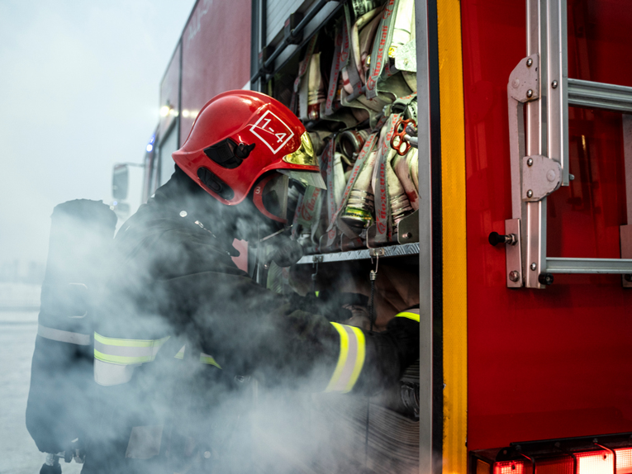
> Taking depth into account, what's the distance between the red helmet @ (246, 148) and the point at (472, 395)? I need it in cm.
About 73.4 cm.
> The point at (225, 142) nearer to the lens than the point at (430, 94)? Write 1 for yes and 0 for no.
0
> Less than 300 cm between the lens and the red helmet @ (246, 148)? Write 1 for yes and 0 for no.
1
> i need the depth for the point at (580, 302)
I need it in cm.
About 99.9 cm.
